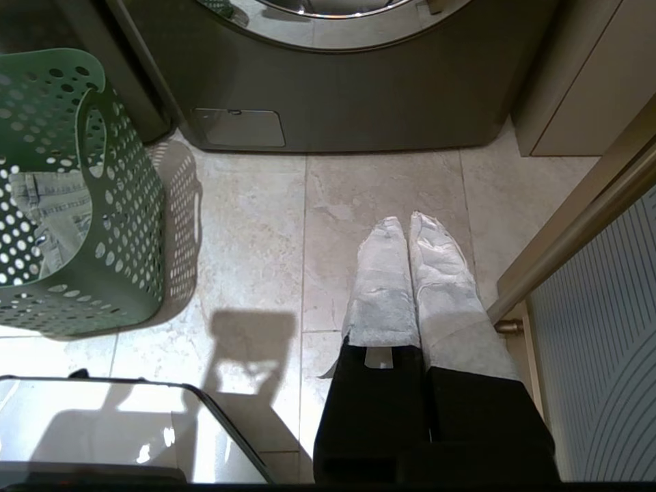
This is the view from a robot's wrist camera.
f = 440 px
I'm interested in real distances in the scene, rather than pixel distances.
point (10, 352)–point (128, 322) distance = 22.4 cm
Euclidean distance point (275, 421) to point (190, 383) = 16.3 cm
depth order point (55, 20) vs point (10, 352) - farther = point (10, 352)
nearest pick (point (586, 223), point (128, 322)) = point (586, 223)
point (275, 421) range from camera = 75.1 cm
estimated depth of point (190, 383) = 78.9 cm
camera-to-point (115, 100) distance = 69.1 cm
